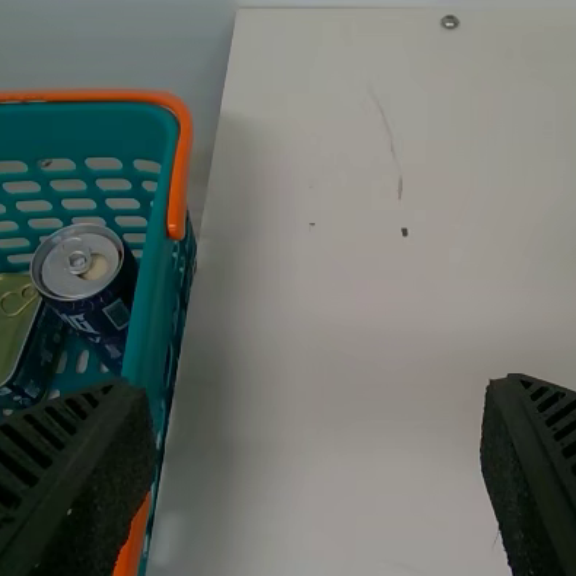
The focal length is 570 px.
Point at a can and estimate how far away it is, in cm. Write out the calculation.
Pixel: (85, 270)
Endpoints: (66, 321), (133, 258)
Apparent size = sqrt((133 - 66)**2 + (321 - 258)**2) = 92 px
Real size ~ 5.4 cm
Depth = focal length * real size / apparent size = 570 * 5.4 / 92 = 33.5 cm
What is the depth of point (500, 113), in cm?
40.3
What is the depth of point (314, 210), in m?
0.37
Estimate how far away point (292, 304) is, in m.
0.34
